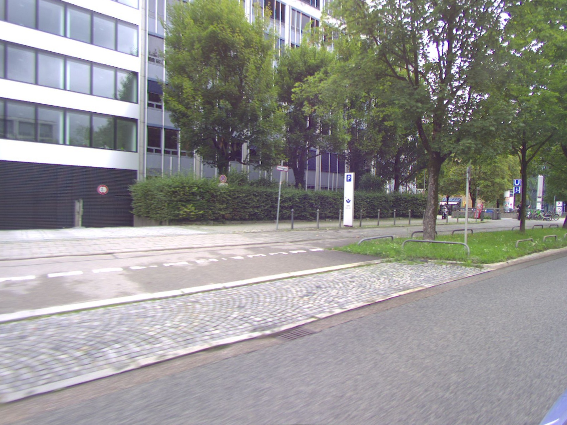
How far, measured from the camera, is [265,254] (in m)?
9.30

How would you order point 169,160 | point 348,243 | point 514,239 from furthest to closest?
1. point 169,160
2. point 514,239
3. point 348,243

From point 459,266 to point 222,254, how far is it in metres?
6.12

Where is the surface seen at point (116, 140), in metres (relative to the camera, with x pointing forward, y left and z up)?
(28.01, 12.93, 5.40)

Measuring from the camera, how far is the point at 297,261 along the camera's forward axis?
339 inches

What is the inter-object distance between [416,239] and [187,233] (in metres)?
8.12

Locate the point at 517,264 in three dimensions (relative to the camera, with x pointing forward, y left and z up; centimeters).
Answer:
(937, -645, -137)

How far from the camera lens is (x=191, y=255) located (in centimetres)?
880

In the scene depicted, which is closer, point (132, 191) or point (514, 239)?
point (514, 239)

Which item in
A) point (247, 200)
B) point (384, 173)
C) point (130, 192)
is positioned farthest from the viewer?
point (384, 173)

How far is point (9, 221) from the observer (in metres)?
21.0

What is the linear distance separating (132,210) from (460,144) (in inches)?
833

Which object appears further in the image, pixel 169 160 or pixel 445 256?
pixel 169 160

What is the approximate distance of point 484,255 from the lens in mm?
9358

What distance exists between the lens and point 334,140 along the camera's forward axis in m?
23.4

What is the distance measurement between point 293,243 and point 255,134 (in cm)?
967

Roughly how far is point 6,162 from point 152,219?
852 cm

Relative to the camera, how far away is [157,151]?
31.3 m

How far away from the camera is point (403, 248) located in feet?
33.2

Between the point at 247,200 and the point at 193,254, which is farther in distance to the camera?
the point at 247,200

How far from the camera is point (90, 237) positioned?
1106 cm

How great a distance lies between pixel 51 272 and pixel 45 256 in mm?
1647

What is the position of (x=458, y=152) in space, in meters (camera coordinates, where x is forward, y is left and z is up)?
(11.13, -5.68, 1.87)
